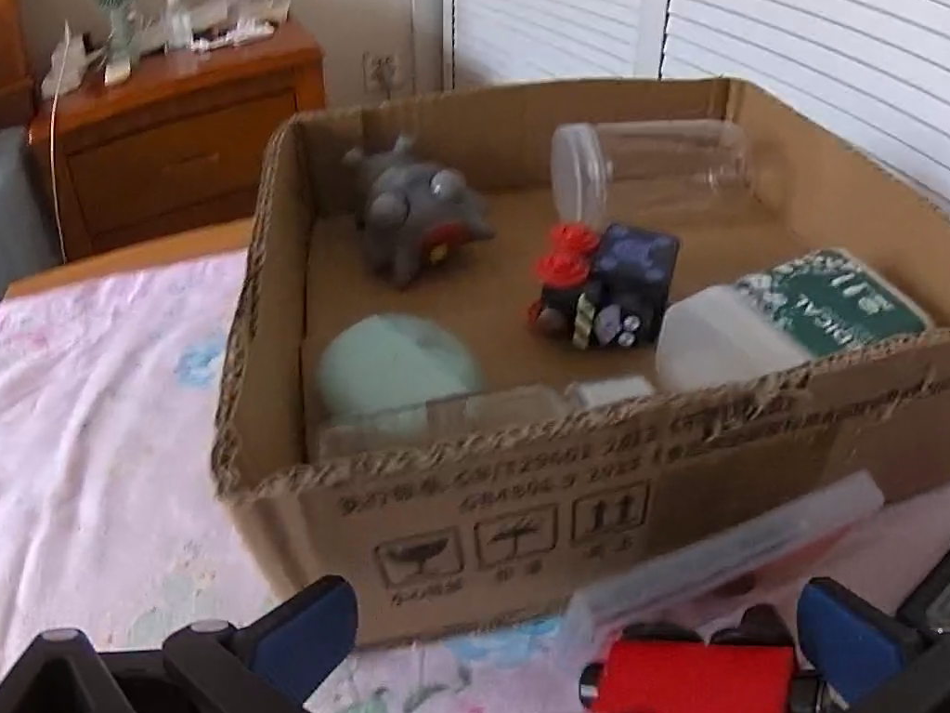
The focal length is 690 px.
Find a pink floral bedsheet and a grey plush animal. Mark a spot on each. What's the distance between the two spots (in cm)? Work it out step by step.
Pink floral bedsheet: at (75, 447), depth ≈ 23.1 cm
Grey plush animal: at (412, 214), depth ≈ 27.6 cm
Difference across the image ≈ 16.9 cm
Depth difference = 27.6 - 23.1 = 4.5 cm
Distance = √(difference across the image² + depth difference²) = √(16.9² + 4.5²) = 17.5 cm
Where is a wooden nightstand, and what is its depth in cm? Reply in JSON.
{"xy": [186, 131], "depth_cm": 85.1}
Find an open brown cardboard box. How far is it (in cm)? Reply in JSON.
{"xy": [678, 465], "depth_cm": 16.6}
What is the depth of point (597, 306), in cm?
24.1
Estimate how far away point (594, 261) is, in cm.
25.2
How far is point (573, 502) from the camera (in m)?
0.163
